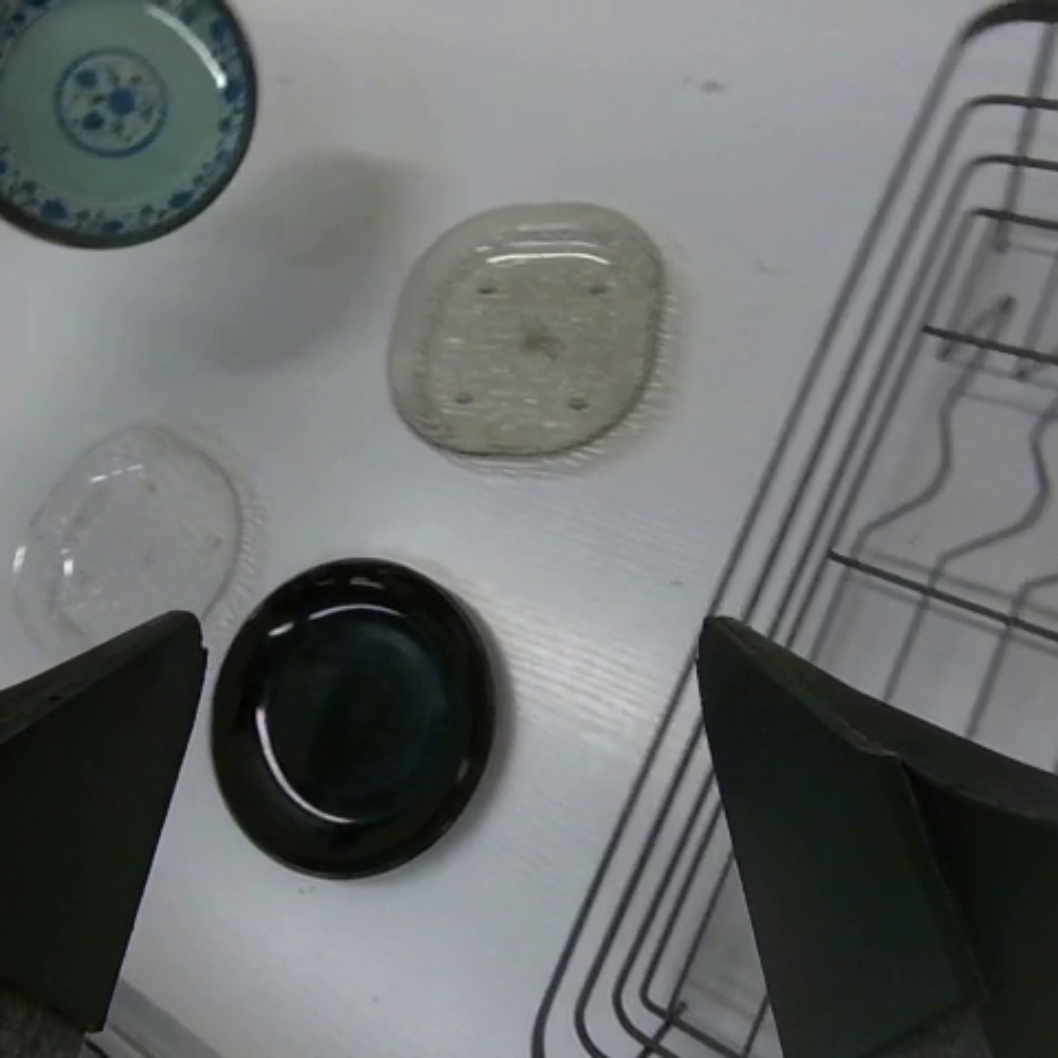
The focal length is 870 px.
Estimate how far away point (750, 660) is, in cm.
12.1
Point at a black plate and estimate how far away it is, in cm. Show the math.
Location: (355, 693)
Endpoints: (353, 560), (353, 876)
Apparent span = 876 - 560 = 316 px
Actual span ≈ 14.9 cm
Distance from the camera = focal length · actual span / apparent span = 870 · 14.9 / 316 = 41.0 cm
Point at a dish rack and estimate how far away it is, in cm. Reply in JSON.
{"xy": [948, 545], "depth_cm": 36.2}
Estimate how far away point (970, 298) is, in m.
0.389
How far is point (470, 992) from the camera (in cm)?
37.3
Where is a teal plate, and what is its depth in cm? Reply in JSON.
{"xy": [104, 126], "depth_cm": 41.7}
